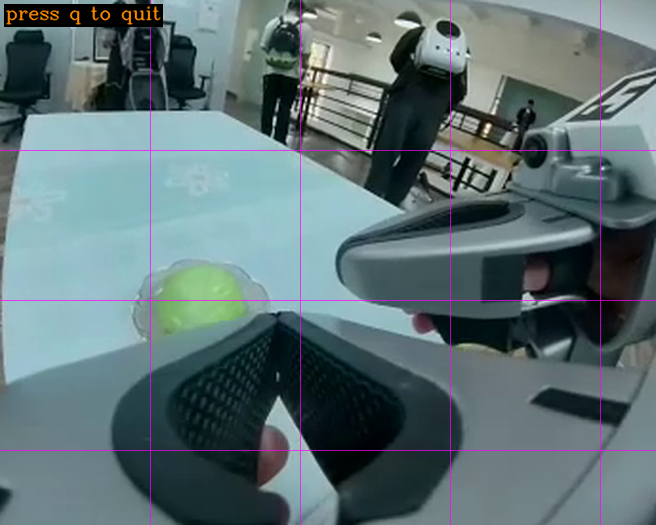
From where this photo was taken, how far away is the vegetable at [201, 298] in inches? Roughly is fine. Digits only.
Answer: 11
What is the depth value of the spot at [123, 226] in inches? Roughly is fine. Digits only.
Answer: 15
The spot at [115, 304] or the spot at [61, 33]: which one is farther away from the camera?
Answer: spot at [61, 33]
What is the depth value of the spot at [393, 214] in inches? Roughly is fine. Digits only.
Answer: 27
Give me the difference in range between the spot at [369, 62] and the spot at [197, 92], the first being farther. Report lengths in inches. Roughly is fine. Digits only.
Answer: 50
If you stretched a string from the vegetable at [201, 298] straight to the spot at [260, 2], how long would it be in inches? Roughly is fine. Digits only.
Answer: 219
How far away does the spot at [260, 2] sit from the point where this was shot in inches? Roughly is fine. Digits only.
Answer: 139
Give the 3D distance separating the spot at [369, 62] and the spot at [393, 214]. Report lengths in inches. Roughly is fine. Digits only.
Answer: 185
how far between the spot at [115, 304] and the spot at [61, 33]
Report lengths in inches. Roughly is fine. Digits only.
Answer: 145
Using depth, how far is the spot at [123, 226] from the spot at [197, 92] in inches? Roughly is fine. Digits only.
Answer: 133
